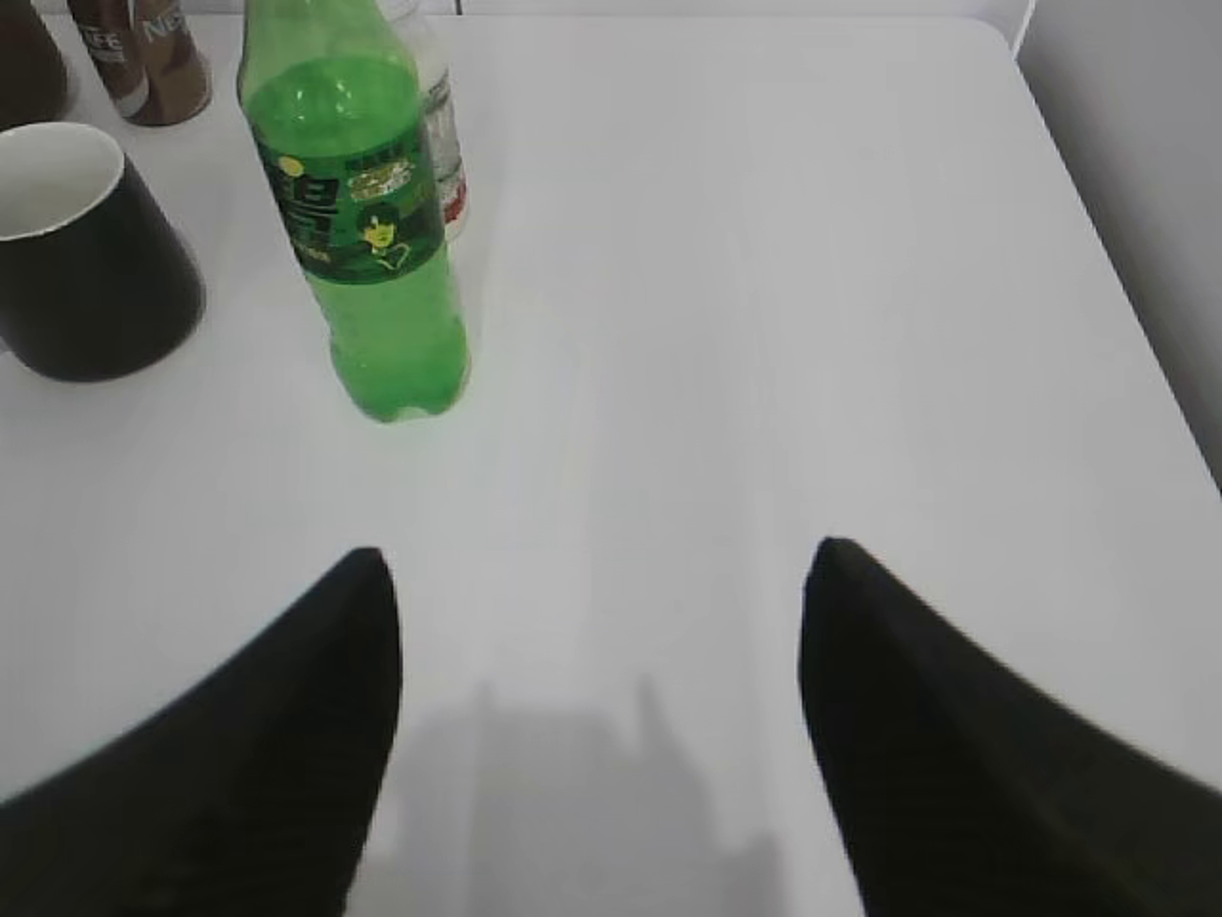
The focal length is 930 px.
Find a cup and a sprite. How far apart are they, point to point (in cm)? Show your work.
Cup: at (100, 281), depth: about 35.7 cm
Sprite: at (329, 90), depth: about 26.7 cm
Offset in the image plane: about 12.1 cm
Depth offset = 35.7 - 26.7 = 9.0 cm
Straight-line distance = sqrt(offset in the image plane^2 + depth offset^2) = sqrt(12.1^2 + 9.0^2) = 15.1 cm
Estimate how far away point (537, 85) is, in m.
0.537
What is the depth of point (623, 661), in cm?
31.4
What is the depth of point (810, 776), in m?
0.290
